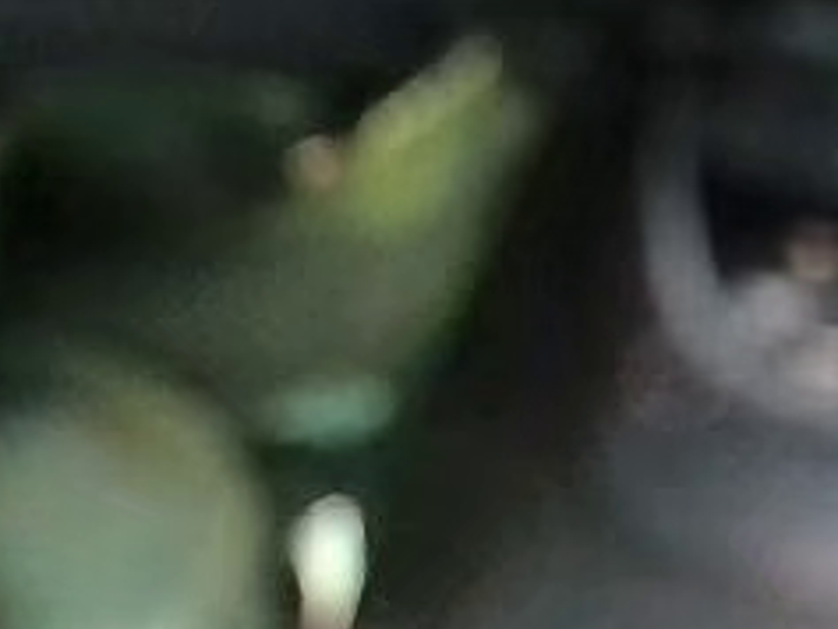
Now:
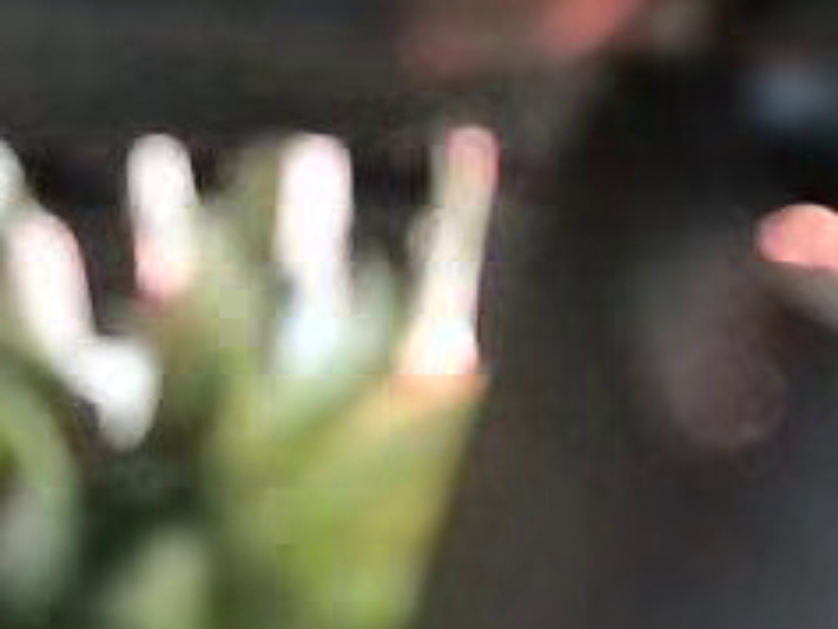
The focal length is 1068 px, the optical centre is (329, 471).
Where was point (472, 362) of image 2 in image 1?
moved
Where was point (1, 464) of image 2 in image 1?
moved
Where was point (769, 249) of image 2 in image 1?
moved
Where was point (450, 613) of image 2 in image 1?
on the gripper
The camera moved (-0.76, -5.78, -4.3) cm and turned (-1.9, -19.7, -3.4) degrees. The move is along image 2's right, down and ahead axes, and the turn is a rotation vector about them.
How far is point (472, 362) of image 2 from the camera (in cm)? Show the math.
Match in image 1: it moved, so can't triangulate
Depth ≈ 6.2 cm
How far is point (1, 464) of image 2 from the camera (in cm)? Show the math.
Match in image 1: it moved, so can't triangulate
Depth ≈ 12.1 cm
